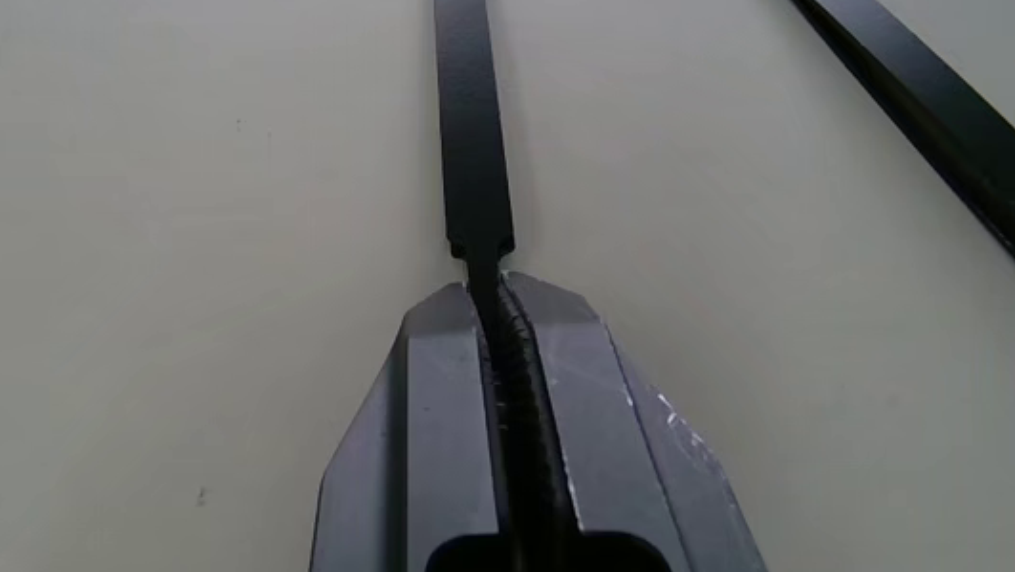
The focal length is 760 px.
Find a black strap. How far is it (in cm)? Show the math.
Position in the image: (966, 140)
Edges: (881, 104), (936, 55)
Apparent size = sqrt((936 - 881)**2 + (104 - 55)**2) = 74 px
True size ~ 1.1 cm
Distance = focal length * true size / apparent size = 760 * 1.1 / 74 = 11.3 cm
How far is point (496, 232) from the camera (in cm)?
10.7
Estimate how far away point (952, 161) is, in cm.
11.1
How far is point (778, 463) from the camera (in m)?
0.087
